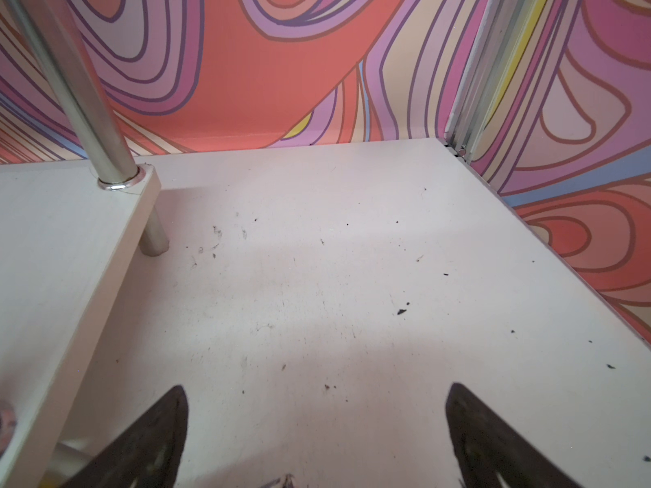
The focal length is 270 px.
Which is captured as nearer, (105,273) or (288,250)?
(105,273)

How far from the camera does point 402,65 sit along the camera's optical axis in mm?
377

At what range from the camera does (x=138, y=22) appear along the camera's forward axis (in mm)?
299

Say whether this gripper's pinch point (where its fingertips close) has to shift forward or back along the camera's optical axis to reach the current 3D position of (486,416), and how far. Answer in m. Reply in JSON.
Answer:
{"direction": "back", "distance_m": 0.018}

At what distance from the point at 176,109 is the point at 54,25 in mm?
241

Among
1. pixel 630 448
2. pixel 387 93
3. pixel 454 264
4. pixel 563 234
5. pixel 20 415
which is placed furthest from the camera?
pixel 387 93

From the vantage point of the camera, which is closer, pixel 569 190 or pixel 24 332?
pixel 24 332

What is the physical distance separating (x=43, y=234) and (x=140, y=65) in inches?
10.57

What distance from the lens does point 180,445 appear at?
0.279 ft

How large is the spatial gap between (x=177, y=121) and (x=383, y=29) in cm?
29.4

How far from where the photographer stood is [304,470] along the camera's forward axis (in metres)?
0.140

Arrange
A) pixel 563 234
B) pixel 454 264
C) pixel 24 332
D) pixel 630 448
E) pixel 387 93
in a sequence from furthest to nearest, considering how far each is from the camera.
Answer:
pixel 387 93
pixel 563 234
pixel 454 264
pixel 630 448
pixel 24 332

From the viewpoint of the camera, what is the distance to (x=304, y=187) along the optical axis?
31.3cm

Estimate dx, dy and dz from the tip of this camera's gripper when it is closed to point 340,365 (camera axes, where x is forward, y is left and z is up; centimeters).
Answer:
(8.3, -1.5, -2.3)

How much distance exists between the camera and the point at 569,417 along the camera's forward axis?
0.542 feet

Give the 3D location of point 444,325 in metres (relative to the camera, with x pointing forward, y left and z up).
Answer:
(0.202, -0.085, -0.055)

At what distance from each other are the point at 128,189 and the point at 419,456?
0.238 m

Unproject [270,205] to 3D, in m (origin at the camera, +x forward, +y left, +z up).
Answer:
(0.289, 0.059, 0.038)

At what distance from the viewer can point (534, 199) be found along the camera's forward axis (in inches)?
13.65

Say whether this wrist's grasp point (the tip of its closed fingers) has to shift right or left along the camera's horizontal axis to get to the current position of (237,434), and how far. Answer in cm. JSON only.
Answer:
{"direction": "left", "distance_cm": 4.3}

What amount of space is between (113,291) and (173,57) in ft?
1.015

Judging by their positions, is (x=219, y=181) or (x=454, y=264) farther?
(x=219, y=181)

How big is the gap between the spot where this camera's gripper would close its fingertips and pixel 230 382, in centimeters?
9.4

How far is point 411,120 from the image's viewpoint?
429 mm

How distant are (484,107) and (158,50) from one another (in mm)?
437

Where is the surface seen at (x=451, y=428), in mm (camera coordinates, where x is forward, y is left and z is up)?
(94, -42, -58)

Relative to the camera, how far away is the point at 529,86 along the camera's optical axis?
0.343 m
